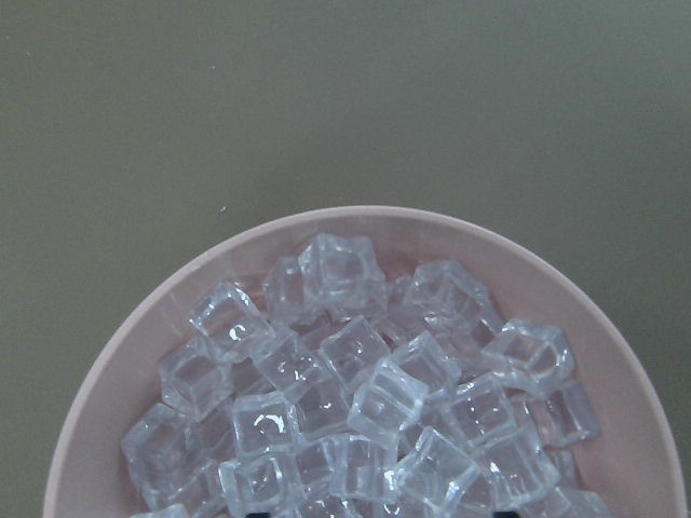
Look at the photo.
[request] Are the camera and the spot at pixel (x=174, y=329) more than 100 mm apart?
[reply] yes
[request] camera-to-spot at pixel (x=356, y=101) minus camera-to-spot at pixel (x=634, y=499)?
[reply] roughly 90 mm
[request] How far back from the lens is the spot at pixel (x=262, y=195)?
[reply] roughly 269 mm
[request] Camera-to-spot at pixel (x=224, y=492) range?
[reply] roughly 199 mm
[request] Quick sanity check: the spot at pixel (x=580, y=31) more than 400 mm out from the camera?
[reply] no
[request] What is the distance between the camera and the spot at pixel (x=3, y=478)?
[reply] roughly 243 mm
